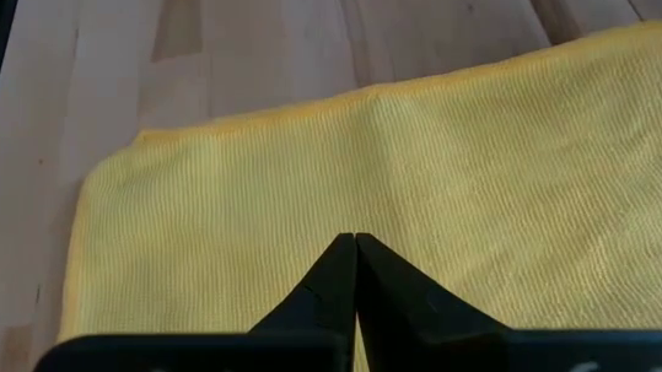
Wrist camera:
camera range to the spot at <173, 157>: 20 cm.
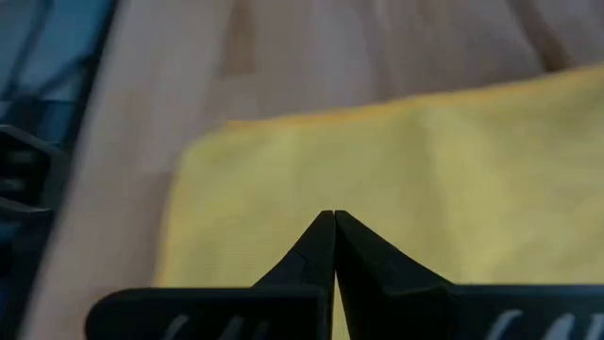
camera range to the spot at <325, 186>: 17 cm.
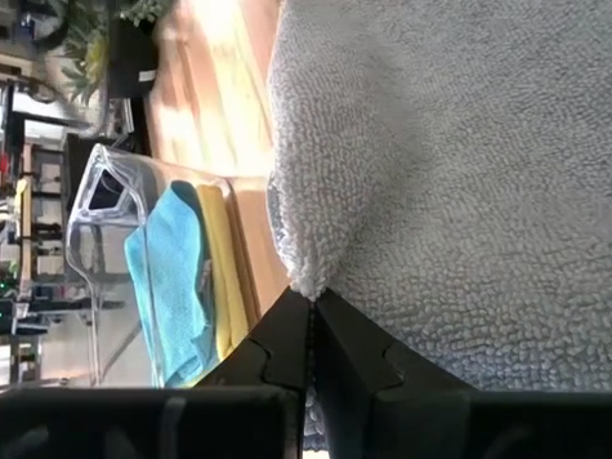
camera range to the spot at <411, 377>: 6 cm.
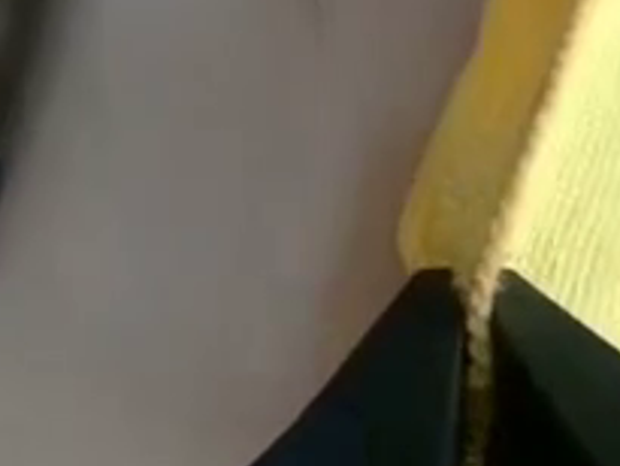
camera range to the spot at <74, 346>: 14 cm.
